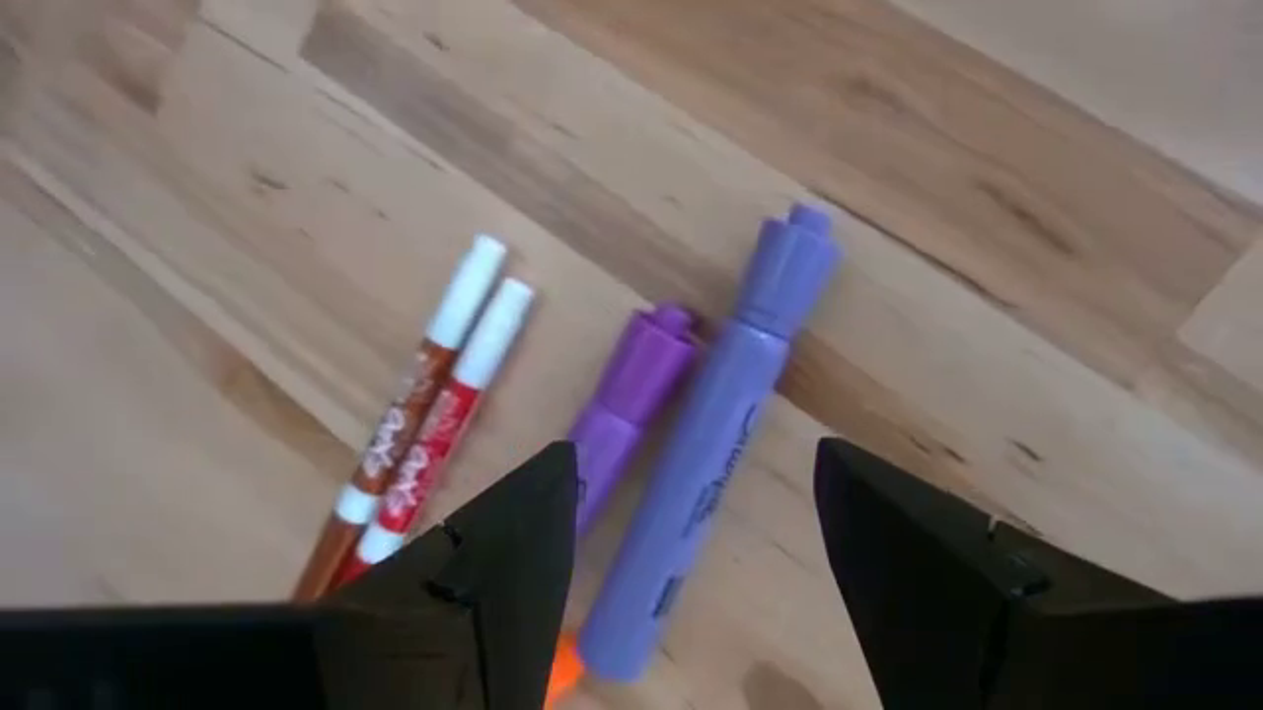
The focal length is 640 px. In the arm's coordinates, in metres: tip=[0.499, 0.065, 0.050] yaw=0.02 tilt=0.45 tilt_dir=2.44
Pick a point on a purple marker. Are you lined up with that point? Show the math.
Purple marker: pixel (796, 259)
Where the gripper would land: (746, 425)
Offset right in the picture ≈ 0.011 m
Offset up in the picture ≈ 0.037 m
Picture right, in the arm's axes = (cos(yaw), sin(yaw)) = (cos(0.02), sin(0.02)) = (1.000, 0.020)
Picture up, in the arm's axes = (-sin(yaw), cos(yaw)) = (-0.020, 1.000)
Move = offset right * picture right + offset up * picture up = 0.011 * (1.000, 0.020) + 0.037 * (-0.020, 1.000) = (0.010, 0.037) m
New position = tip + move = (0.499, 0.065) + (0.010, 0.037) = (0.509, 0.102) m
Length of the move = sqrt(0.010^2 + 0.037^2) = 0.038 m
Lined up (within 0.02 m)? 0.038 >= 0.02, so no
